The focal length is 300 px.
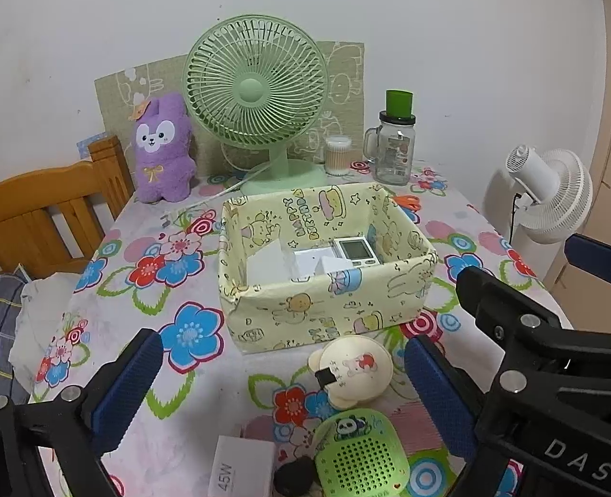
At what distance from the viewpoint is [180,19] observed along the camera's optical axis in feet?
1.374

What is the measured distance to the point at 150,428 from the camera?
0.212m

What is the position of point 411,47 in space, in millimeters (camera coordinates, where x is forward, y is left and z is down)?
(523, -251, -453)

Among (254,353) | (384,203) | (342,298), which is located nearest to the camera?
(342,298)

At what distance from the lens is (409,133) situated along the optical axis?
510 millimetres

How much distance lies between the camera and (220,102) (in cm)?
37.3

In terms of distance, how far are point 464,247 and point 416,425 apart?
29.1 centimetres

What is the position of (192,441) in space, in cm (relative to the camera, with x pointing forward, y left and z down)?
(20.7, 9.7, 17.3)

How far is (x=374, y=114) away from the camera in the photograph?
0.619 metres

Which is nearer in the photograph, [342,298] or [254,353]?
[342,298]

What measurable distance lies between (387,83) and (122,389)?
701 millimetres

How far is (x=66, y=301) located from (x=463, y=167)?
101.5cm

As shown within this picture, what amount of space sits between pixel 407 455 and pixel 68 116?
85.5 centimetres

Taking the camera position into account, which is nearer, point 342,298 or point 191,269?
point 342,298

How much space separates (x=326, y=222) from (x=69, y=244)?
30.59 inches

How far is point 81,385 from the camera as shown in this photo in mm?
234

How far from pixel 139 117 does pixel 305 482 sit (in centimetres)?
64.4

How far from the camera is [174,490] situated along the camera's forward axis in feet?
0.548

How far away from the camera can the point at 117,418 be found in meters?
0.063

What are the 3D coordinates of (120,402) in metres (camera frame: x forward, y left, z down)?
(0.067, 0.055, 0.047)

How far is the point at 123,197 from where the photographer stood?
588 millimetres

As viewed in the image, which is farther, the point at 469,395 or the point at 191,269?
the point at 191,269

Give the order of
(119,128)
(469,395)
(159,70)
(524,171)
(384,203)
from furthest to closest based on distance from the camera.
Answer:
(524,171) > (119,128) > (159,70) > (384,203) > (469,395)
